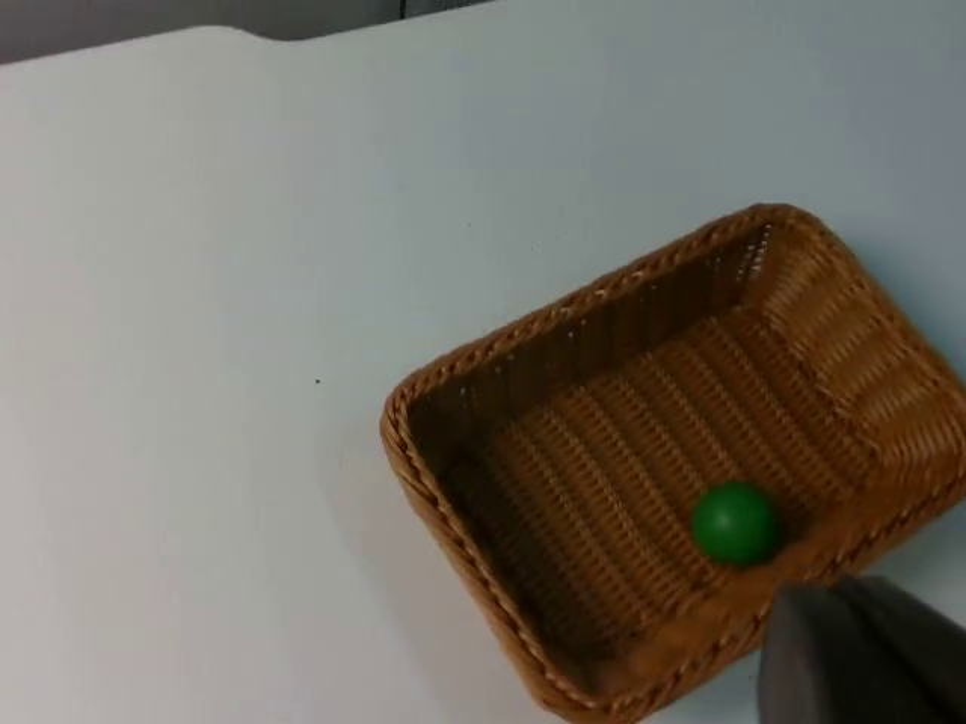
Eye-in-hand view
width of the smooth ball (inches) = 1.7
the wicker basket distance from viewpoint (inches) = 20.1
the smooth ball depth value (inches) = 18.6
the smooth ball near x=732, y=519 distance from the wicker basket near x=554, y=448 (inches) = 4.0
